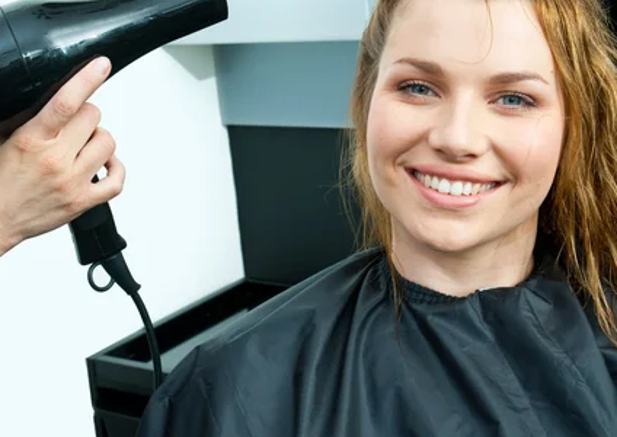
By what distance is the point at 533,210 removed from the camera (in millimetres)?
1475

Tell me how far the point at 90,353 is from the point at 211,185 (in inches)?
25.1

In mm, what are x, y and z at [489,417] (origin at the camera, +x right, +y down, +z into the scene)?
(251, 275, 1368)

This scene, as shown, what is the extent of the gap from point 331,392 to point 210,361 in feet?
0.63

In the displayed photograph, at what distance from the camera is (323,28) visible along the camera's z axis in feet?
7.59

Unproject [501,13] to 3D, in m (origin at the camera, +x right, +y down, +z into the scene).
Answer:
(0.27, -0.29, 1.37)

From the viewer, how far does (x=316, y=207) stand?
279cm

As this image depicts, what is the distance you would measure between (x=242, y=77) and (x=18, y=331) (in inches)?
38.1

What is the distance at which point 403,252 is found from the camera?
153cm

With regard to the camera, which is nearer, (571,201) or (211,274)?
(571,201)

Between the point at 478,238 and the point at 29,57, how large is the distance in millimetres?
668

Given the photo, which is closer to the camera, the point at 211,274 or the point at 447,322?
the point at 447,322

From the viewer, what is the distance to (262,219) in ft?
9.55

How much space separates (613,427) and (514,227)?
32 centimetres

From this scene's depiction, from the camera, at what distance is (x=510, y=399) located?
4.56ft

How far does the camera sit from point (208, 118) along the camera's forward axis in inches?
110

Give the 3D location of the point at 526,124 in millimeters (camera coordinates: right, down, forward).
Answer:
(308, -133, 1385)

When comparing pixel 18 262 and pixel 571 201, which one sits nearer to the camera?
pixel 571 201

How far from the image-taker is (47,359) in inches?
92.3

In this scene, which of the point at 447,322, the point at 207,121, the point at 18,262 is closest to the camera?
the point at 447,322

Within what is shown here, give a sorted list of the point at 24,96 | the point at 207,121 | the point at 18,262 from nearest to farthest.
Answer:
1. the point at 24,96
2. the point at 18,262
3. the point at 207,121

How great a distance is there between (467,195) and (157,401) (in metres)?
0.57

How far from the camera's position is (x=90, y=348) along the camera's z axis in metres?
2.46
